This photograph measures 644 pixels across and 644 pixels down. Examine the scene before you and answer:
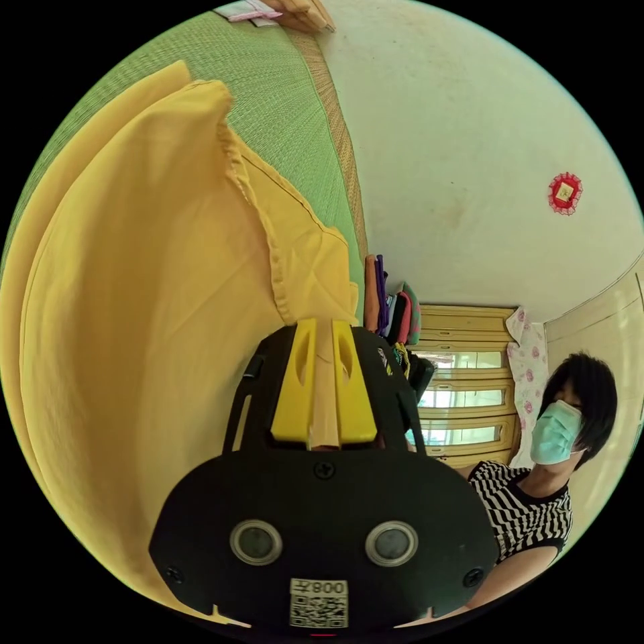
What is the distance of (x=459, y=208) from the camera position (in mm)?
808

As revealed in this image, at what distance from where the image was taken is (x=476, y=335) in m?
1.92

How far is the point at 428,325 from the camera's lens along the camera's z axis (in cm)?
216.0

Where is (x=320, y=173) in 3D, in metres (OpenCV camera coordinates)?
(-0.010, -0.307, 0.304)

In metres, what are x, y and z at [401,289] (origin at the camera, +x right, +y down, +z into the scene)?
(0.770, -0.377, 1.792)

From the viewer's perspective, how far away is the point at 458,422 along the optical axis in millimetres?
1799

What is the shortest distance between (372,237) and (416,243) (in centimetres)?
33.3

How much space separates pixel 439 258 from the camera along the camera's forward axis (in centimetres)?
132.4

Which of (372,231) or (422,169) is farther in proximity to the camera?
(372,231)

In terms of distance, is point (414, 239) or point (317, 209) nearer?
point (317, 209)

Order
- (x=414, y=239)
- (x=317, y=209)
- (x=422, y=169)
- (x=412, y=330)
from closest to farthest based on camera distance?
(x=317, y=209) → (x=422, y=169) → (x=414, y=239) → (x=412, y=330)

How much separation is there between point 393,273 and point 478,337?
145.2 centimetres

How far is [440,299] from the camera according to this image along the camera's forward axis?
2.07 m

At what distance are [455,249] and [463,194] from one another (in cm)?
53.6

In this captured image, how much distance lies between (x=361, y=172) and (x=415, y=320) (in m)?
1.35

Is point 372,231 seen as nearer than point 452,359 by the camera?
Yes

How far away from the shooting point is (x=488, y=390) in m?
1.75

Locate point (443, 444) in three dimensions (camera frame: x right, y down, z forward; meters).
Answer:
(1.465, 1.460, 1.796)

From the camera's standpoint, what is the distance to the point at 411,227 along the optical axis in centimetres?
107.8

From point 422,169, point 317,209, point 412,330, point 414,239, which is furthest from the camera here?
point 412,330

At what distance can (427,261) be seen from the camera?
1.41m

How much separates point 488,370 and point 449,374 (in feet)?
1.83

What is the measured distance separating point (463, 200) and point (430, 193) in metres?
0.21
